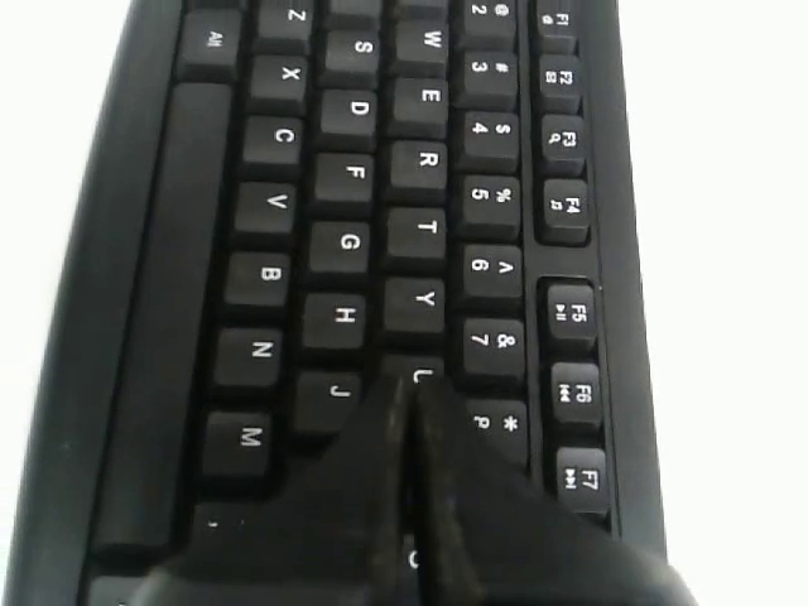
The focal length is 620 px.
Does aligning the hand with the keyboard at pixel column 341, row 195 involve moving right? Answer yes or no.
No.

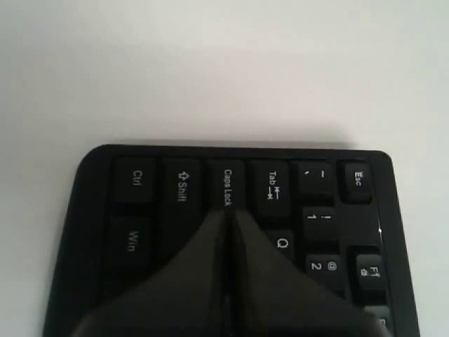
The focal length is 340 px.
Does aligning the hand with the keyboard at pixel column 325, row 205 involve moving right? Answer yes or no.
Yes.

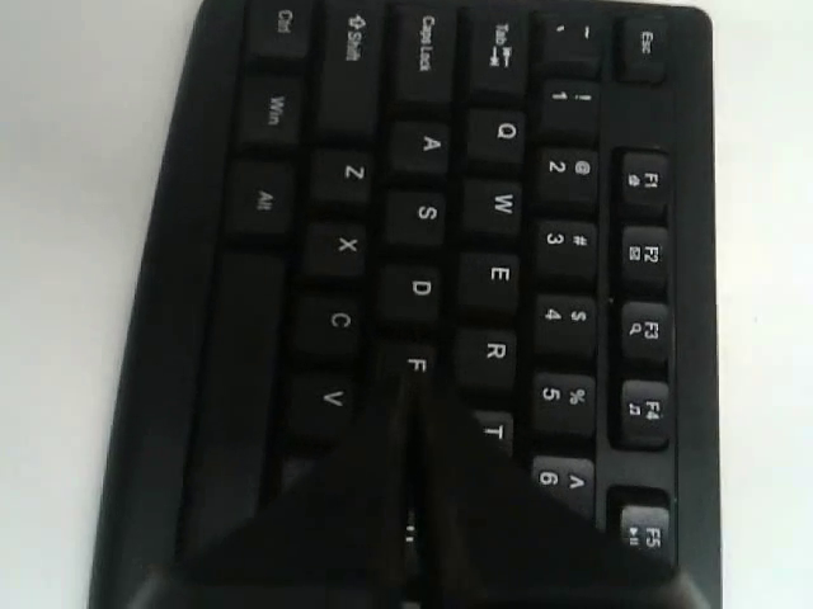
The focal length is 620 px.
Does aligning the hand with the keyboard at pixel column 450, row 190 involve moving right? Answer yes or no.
Yes.

